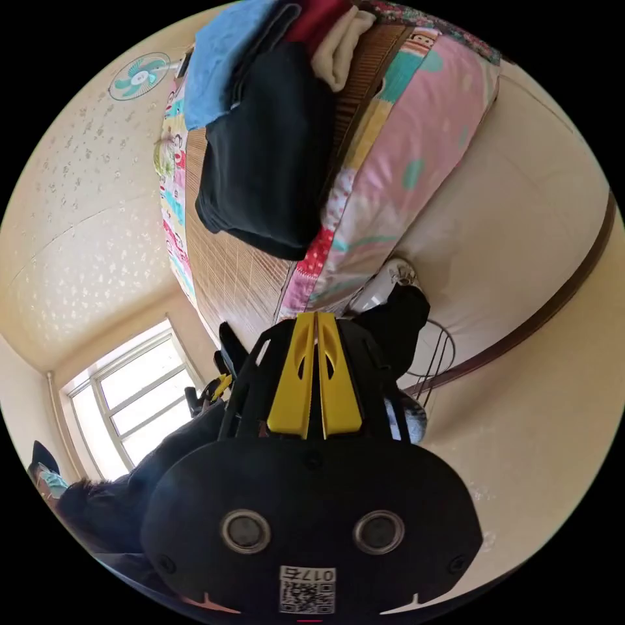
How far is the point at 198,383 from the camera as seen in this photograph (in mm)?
1816

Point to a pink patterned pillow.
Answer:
(416, 142)

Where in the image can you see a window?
[130, 397]
